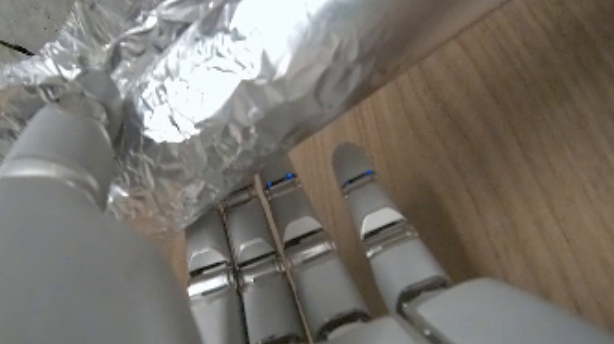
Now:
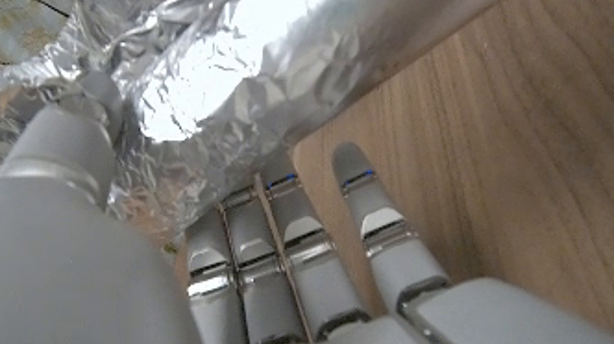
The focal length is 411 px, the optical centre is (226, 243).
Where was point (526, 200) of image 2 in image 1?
[431, 208]
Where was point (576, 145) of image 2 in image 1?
[468, 153]
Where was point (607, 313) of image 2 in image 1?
hidden
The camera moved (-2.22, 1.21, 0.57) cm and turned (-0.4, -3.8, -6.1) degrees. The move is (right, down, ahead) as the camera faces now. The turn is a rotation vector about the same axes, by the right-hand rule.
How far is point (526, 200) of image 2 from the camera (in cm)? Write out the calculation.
Match in image 1: (431, 208)
Lens distortion: small
With the camera's turn undone = (431, 208) rotated by (0.4, 3.8, 6.1) degrees = (469, 228)
Disparity in x = 469 - 526 = -57 px
Pixels from centre = 469 - 226 = 243 px
Depth = (focal length * move right - pixels from centre * move ahead) / disparity = (411 * (-2.22) - 243 * 0.57) / (-57) = (-912.42 - 138.51) / (-57) = -1050.93 / (-57) = 18.4 cm
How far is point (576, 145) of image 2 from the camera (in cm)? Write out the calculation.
Match in image 1: (468, 153)
Lens distortion: small, but non-square pixels can throw off triangulation
Depth ≈ 17.5 cm
